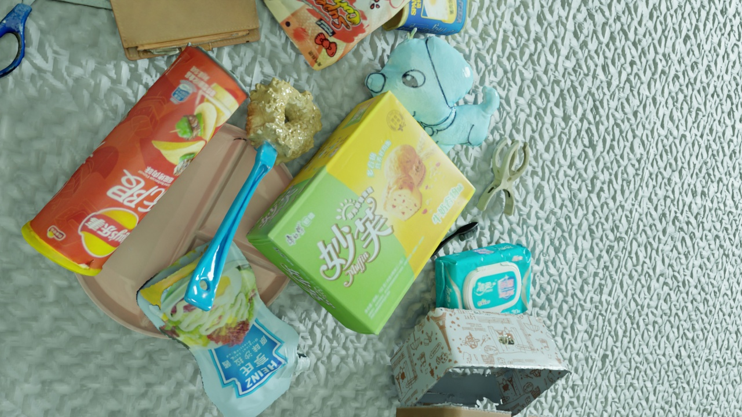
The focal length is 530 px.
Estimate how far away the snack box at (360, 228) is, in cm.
56.9
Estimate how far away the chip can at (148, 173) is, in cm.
47.2
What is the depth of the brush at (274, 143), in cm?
50.4
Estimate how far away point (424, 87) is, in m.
0.588
